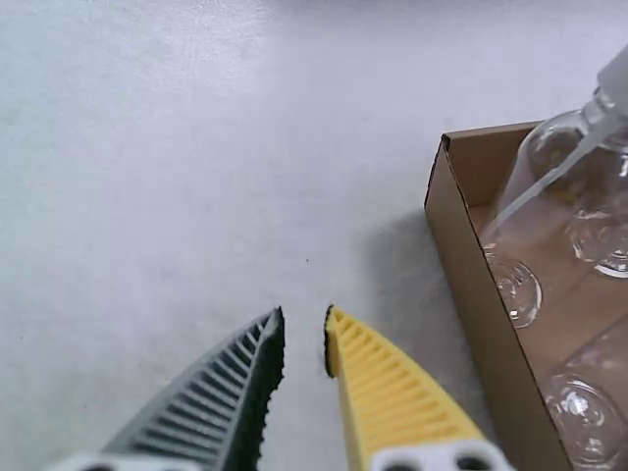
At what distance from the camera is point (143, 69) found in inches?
11.67

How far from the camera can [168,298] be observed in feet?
0.672

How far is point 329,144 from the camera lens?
25.5cm

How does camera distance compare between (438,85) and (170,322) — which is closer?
(170,322)

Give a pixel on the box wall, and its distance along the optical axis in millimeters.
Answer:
(469, 280), 178 millimeters

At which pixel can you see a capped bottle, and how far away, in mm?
(549, 177), 134 mm

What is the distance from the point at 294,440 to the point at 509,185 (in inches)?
4.85

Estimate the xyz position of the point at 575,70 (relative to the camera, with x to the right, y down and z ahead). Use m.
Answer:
(0.168, -0.107, 0.285)

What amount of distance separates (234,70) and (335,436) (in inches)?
9.10

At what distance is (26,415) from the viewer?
0.585 ft

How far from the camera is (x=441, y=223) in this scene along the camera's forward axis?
205mm

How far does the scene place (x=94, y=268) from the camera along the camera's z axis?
214mm

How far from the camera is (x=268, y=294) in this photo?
0.205 meters

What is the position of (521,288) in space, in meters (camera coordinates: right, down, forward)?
(0.094, 0.024, 0.201)

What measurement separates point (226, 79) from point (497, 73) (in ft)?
0.572

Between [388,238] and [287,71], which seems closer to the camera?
[388,238]

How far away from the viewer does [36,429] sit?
0.575ft

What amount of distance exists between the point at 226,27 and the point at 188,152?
0.120 meters

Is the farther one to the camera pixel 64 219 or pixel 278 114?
pixel 278 114
